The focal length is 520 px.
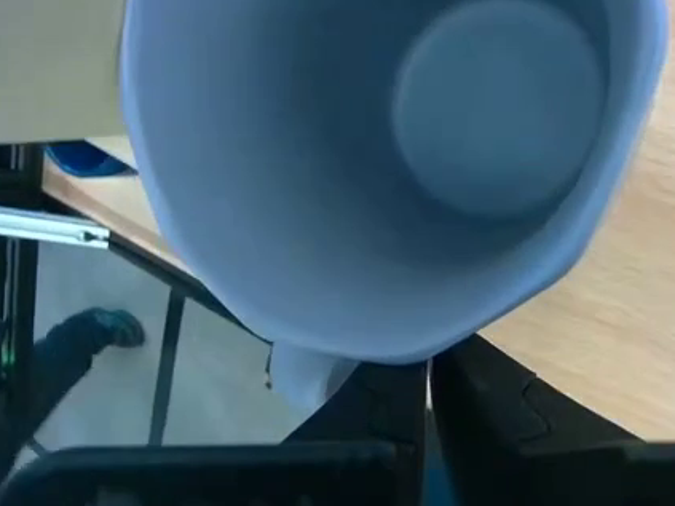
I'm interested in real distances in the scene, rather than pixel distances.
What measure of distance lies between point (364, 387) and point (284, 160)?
0.064 meters

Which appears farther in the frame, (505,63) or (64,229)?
(64,229)

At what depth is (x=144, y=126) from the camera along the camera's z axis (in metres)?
0.094

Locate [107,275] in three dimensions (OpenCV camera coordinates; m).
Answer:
(-0.232, 0.022, 0.552)

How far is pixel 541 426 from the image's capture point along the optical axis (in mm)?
59

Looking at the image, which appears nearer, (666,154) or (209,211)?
(209,211)

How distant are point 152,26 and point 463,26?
0.084 metres

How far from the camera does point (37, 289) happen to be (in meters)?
0.629

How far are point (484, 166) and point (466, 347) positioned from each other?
0.075 metres

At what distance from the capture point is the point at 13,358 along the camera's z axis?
62.3 centimetres

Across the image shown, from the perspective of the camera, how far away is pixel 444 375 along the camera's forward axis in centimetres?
8.5

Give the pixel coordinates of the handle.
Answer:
(302,377)

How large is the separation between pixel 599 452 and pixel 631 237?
0.125 meters

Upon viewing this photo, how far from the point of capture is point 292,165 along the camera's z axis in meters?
0.122

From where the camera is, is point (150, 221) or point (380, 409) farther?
point (150, 221)

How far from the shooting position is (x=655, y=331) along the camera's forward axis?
0.469 feet

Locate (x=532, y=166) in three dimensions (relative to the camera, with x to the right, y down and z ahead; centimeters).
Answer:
(5.4, -2.4, 13.8)

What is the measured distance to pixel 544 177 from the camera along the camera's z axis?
5.38 inches
